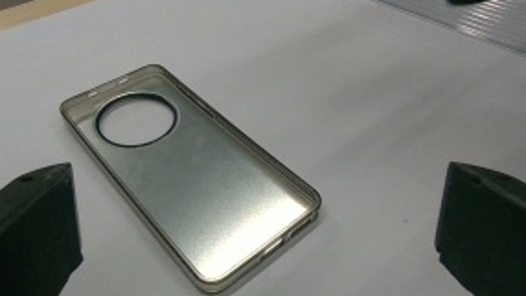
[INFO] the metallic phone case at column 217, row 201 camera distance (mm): 221
